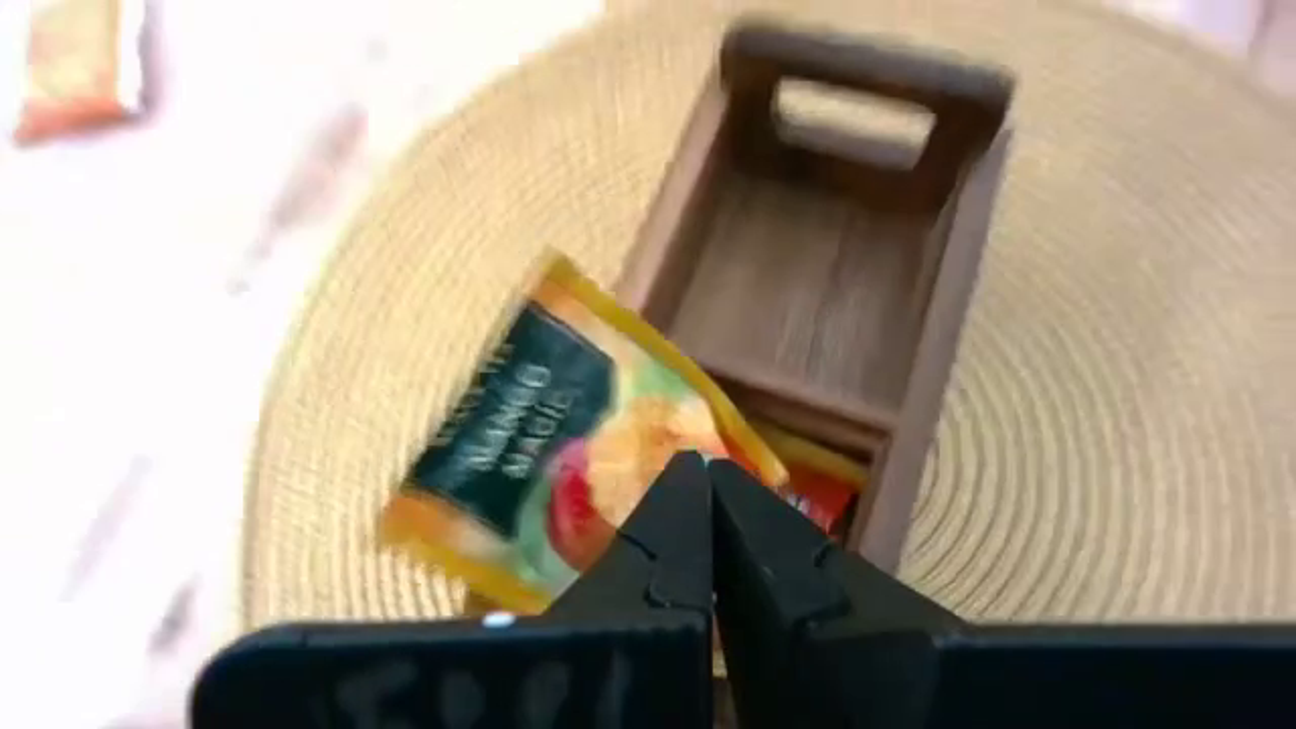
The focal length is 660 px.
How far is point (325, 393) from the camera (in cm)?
21.6
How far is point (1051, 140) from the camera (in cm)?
21.0
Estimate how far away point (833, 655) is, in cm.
5.4
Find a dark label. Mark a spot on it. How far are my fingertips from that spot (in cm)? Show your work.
Where the fingertips would meet: at (714, 485), depth: about 11.0 cm
Dark label: at (537, 397), depth: about 13.3 cm
Forward = object depth - fingertip depth = 13.3 - 11.0 = 2.3 cm
Right of the fingertips: about -3.4 cm
Down from the fingertips: about -1.4 cm
Total distance = sqrt(forward^2 + right^2 + down^2) = sqrt(2.3^2 + (-3.4)^2 + (-1.4)^2) = 4.3 cm
